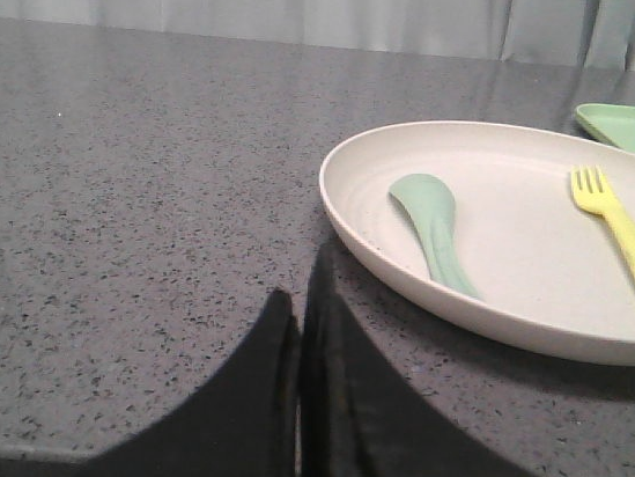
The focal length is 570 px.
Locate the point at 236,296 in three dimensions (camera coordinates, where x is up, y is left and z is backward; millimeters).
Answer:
(-26, 36, -253)

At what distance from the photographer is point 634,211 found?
348mm

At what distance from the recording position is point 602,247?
31.5 centimetres

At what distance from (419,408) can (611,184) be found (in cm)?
34.0

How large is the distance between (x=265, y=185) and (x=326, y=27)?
17.80 inches

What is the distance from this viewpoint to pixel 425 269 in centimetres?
28.0

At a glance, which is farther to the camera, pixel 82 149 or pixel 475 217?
pixel 82 149

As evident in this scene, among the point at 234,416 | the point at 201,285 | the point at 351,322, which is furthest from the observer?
the point at 201,285

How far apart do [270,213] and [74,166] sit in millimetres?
135

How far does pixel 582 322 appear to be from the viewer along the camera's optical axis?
25.5 cm

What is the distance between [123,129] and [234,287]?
221 mm

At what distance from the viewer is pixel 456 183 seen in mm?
366

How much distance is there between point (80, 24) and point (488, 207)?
62.9cm

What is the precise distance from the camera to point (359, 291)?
0.873ft

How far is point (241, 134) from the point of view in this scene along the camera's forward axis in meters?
0.431

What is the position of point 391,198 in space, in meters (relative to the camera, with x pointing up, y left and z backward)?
(0.024, -0.044, -0.339)

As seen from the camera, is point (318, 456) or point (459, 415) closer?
point (318, 456)

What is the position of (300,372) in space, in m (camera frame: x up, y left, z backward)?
(-0.026, 0.003, -0.111)

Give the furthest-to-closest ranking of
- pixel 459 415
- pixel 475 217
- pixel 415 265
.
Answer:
pixel 475 217 > pixel 415 265 > pixel 459 415

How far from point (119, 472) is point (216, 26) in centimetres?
74.9

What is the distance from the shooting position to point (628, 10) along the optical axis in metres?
0.713

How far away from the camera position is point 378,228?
30.9cm

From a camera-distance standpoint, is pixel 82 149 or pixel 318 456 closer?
pixel 318 456
